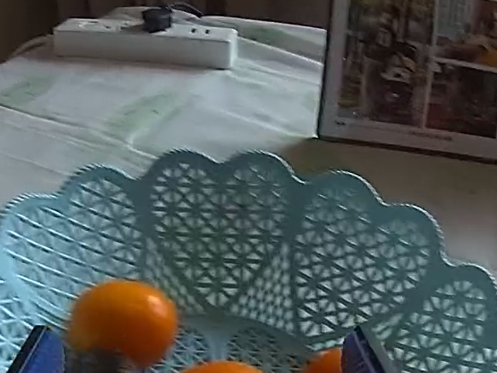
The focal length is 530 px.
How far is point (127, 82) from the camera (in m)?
0.461
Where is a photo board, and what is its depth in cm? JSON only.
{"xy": [481, 80], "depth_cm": 35.3}
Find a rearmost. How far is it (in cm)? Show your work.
Pixel: (124, 321)
Opposite edges: (72, 305), (176, 334)
Apparent span = sqrt((176 - 72)**2 + (334 - 305)**2) = 108 px
True span ~ 4.3 cm
Depth = focal length * true span / apparent span = 530 * 4.3 / 108 = 21.1 cm
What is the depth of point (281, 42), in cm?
54.4
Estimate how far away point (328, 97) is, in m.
0.377
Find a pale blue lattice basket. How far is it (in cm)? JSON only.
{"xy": [288, 232], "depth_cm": 25.0}
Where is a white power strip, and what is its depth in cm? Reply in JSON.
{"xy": [144, 44], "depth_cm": 49.7}
